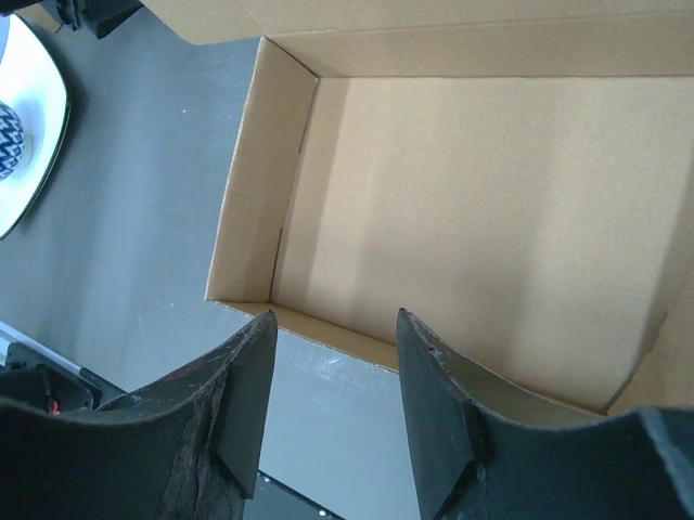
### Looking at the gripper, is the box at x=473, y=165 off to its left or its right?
right

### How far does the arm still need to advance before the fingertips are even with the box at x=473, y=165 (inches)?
5

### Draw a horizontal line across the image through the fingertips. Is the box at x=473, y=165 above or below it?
above

